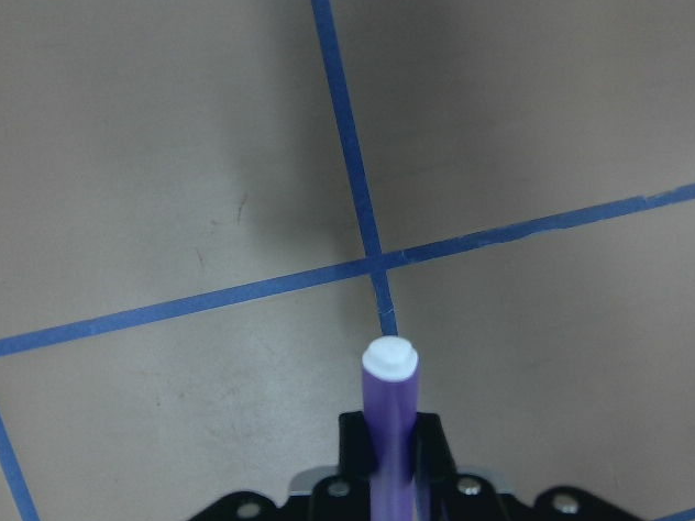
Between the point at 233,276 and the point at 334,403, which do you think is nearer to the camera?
the point at 233,276

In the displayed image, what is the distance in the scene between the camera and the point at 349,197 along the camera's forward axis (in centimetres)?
30.4

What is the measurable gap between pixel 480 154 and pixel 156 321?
0.715 feet

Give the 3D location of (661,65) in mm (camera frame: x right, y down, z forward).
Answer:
(192, -120, 310)

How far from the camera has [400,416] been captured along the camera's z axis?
14.5 centimetres

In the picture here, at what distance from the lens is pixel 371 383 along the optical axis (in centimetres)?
14.4

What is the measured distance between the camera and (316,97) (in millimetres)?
291

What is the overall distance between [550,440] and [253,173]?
26.6 cm

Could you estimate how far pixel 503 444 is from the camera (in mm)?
346

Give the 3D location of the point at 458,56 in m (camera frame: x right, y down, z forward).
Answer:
(0.064, -0.118, 0.296)

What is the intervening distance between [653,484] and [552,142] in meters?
0.259

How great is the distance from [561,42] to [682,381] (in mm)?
245

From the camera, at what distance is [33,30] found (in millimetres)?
269

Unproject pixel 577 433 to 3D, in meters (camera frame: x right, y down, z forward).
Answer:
(0.159, 0.120, 0.351)

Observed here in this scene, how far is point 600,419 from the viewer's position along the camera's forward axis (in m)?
0.351

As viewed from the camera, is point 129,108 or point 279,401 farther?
point 279,401

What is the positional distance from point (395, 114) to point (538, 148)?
9.1 centimetres

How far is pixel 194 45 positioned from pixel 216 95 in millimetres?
28

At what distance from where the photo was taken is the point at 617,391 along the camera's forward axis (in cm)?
34.9

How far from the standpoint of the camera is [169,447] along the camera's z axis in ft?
1.048

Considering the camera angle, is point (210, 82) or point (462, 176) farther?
point (462, 176)
